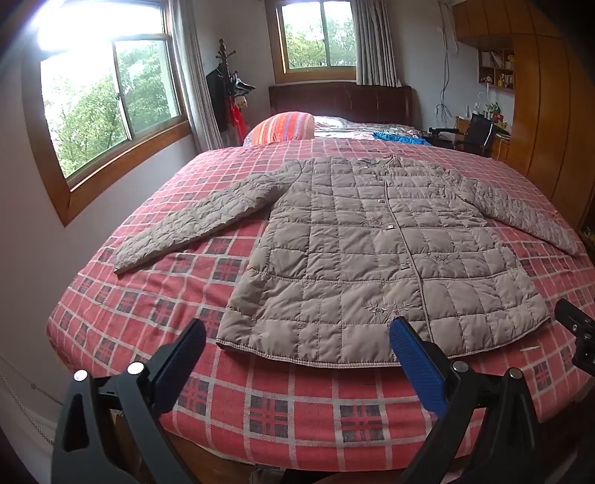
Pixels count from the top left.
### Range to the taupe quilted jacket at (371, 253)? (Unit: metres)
0.309 metres

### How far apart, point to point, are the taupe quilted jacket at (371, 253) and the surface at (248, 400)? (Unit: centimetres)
24.5 centimetres

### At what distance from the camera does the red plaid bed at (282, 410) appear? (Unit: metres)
0.189 metres

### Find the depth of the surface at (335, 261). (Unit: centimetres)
30.5 centimetres

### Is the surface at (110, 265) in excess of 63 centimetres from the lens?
No

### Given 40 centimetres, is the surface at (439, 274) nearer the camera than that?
Yes

